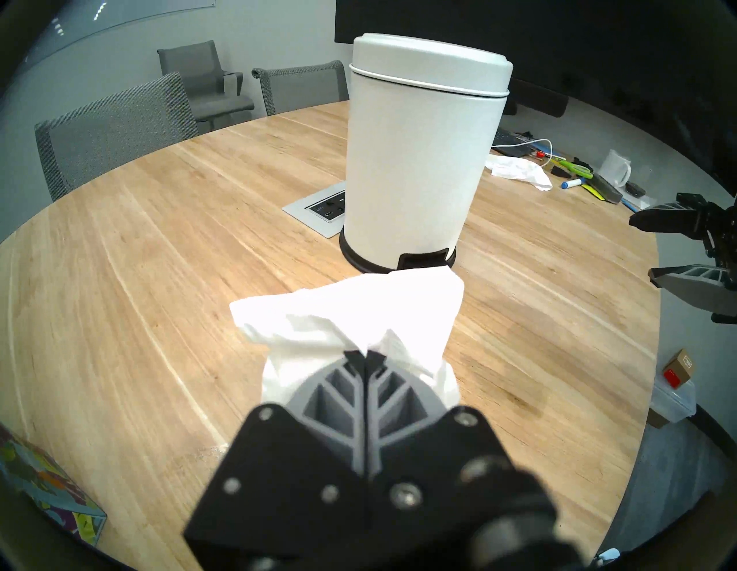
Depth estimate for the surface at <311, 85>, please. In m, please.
The camera is 1.015 metres from the surface at <311, 85>.
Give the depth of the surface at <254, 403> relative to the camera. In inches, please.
Close to 10.0 inches.
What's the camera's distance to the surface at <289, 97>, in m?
Its depth is about 0.960 metres.
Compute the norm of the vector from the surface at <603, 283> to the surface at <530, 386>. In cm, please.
Estimated: 28.6 centimetres.
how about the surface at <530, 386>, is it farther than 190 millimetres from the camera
Yep.
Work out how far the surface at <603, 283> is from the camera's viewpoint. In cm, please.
42.8 centimetres from the camera.
